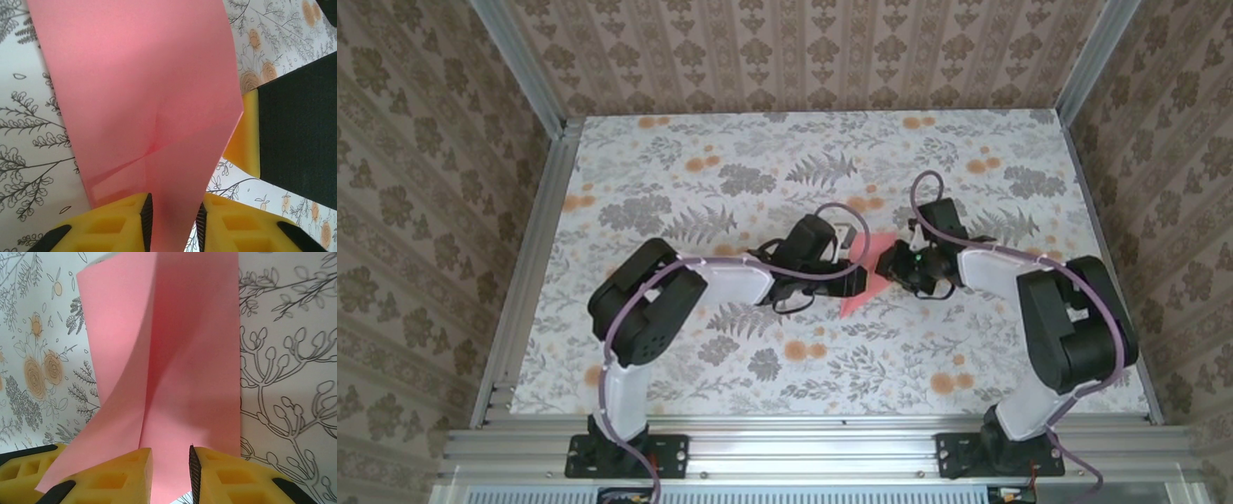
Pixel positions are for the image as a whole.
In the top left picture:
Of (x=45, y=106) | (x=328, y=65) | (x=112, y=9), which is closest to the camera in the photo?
(x=328, y=65)

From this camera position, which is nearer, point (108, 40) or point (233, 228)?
point (233, 228)

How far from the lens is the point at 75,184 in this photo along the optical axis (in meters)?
0.093

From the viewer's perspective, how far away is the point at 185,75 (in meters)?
0.134

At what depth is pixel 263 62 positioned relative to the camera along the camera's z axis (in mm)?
205

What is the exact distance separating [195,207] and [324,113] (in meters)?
0.060

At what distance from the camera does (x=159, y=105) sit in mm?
121

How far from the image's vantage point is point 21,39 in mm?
88

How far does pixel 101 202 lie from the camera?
0.320ft

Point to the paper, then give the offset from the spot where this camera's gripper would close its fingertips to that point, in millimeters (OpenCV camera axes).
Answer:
(142, 79), offset (-18, -61, 23)

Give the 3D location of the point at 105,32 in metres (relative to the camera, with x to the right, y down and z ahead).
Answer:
(-0.035, -0.050, 0.108)

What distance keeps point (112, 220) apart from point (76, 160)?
3.8 centimetres

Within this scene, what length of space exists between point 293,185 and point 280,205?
0.140 m

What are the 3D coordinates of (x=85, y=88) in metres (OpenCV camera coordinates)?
(-0.042, -0.018, 0.099)

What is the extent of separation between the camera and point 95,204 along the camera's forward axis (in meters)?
0.096

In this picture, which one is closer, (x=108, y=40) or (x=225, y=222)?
(x=225, y=222)

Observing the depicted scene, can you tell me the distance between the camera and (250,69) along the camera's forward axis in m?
0.190

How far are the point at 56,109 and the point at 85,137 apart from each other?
18 millimetres
